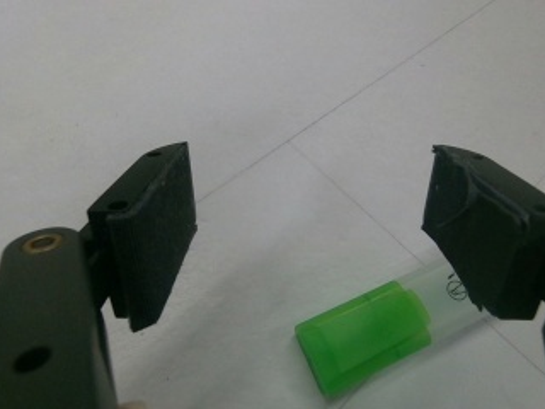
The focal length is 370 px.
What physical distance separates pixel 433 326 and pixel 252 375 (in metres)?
0.065

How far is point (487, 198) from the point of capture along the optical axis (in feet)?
0.268

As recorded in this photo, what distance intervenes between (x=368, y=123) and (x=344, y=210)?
0.051 meters

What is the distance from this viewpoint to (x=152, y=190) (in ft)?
0.285

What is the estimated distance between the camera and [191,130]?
0.585 feet

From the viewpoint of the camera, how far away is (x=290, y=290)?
0.140m

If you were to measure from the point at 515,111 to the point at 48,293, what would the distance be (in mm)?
214

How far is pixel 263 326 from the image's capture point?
5.27 inches

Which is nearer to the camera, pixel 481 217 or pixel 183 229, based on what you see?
pixel 481 217

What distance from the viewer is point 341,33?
0.213 meters

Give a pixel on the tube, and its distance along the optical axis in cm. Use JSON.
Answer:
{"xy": [367, 334], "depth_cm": 12.2}

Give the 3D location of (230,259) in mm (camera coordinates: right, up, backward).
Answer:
(-16, -22, -146)

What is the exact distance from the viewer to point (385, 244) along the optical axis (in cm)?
14.9

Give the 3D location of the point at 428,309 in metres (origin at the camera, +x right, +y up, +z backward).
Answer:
(0.055, -0.037, -0.129)

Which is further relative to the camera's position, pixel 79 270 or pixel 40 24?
pixel 40 24

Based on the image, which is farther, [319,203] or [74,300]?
[319,203]

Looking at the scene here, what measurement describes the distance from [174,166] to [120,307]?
0.038 m

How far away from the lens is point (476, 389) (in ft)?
0.402
